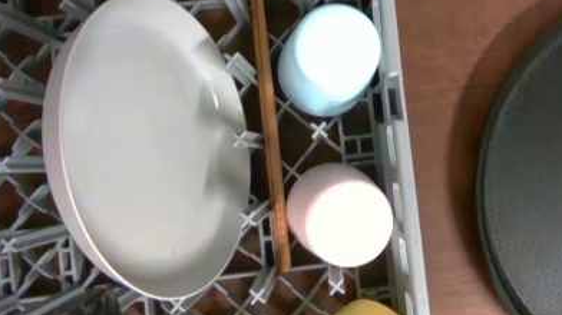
In this image, the depth of point (466,73) is roughly 39.2 centimetres.
The distance between the lens and point (277,119) is 39.6 centimetres.
Seen from the camera, point (158,259) lies at a depth of 30.2 centimetres.
Point (69,175) is at a depth of 24.1 centimetres.
